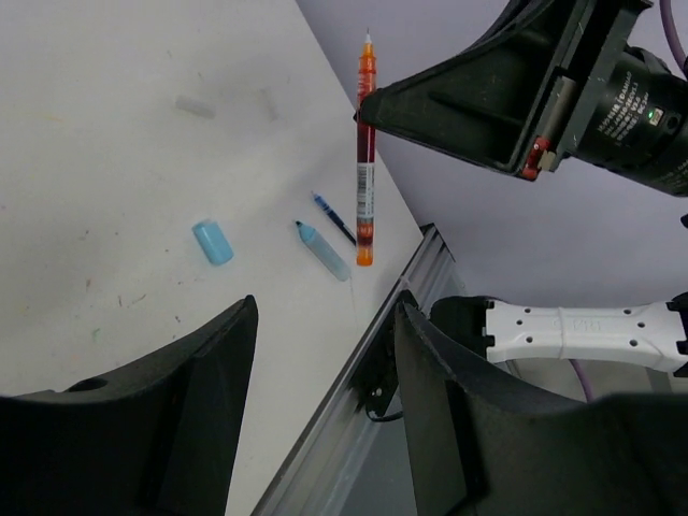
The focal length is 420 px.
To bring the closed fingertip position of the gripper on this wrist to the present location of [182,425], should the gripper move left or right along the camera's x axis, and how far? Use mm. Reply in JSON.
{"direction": "left", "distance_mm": 26}

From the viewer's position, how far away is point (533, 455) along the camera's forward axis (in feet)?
0.163

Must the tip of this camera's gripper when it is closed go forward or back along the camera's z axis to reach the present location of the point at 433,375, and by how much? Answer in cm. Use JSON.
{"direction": "back", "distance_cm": 6.2}

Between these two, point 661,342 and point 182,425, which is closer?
point 182,425

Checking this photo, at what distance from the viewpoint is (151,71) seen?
415mm

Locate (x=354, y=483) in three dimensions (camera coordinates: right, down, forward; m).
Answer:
(0.014, 0.260, 0.489)

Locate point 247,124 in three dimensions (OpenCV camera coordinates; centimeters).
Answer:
(-11.2, -16.2, 49.8)

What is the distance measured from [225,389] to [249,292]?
33.8 centimetres

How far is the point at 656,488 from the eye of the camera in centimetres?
3.1

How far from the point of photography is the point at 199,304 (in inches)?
15.57

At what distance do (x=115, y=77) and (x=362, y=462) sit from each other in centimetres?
49.1

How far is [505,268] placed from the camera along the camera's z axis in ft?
2.573

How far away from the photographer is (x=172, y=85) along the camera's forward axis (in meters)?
0.431

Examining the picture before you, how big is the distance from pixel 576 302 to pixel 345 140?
0.508 metres

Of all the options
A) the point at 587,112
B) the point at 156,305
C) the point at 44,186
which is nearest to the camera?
the point at 587,112

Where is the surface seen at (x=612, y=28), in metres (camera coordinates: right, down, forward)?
(0.118, -0.102, 0.182)

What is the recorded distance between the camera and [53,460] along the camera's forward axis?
0.051m

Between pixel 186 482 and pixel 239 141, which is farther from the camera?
pixel 239 141

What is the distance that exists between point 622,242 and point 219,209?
0.619 metres

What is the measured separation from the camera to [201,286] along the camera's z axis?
40.1 centimetres

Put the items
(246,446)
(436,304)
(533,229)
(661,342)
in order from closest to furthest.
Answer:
1. (246,446)
2. (661,342)
3. (436,304)
4. (533,229)

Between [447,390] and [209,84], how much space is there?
480 mm

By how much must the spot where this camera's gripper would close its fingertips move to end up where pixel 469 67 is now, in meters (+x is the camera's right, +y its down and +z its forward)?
(0.067, -0.111, 0.053)

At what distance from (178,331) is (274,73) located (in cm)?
36.7

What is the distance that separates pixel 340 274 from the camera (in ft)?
1.815

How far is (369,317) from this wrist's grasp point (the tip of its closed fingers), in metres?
0.444

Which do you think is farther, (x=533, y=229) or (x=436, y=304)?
(x=533, y=229)
